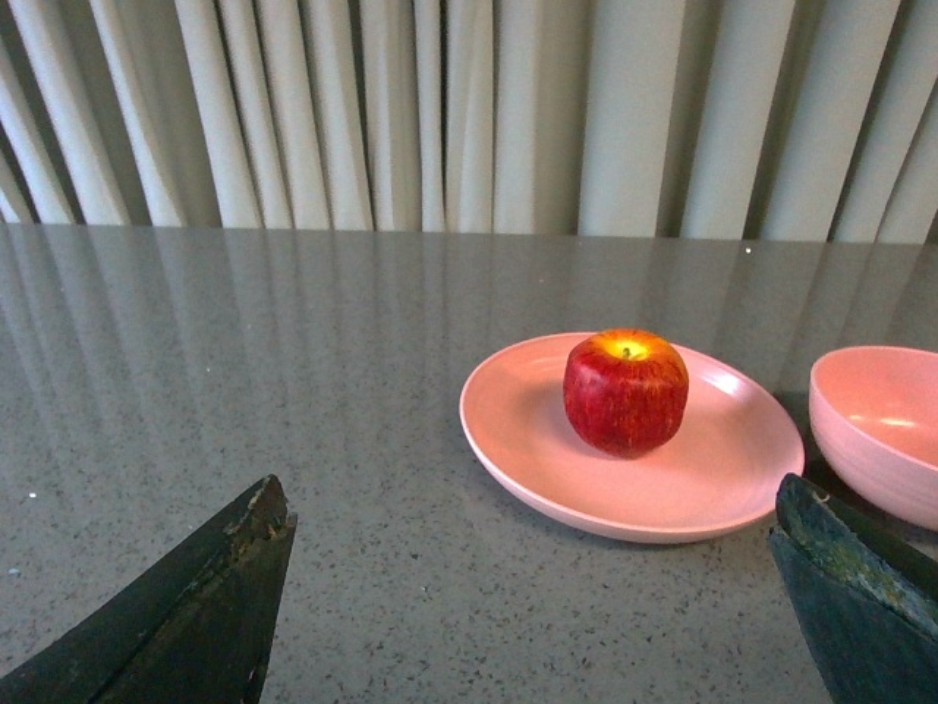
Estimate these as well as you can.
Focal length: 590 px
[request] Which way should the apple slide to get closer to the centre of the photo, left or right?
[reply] left
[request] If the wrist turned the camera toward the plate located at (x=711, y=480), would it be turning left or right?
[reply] right
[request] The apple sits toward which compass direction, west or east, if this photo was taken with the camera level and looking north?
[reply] east
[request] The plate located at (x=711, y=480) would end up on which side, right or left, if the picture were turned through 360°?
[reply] right
